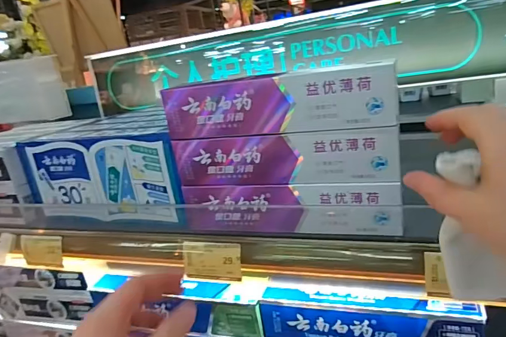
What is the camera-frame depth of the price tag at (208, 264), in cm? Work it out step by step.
Edges: (182, 261), (241, 264)
Real size parallel to the image plane: about 5.9 cm
Apparent size = sqrt((241 - 182)^2 + (264 - 261)^2) = 59 px
Focal length: about 380 px
Distance = focal length * real size / apparent size = 380 * 5.9 / 59 = 38.0 cm
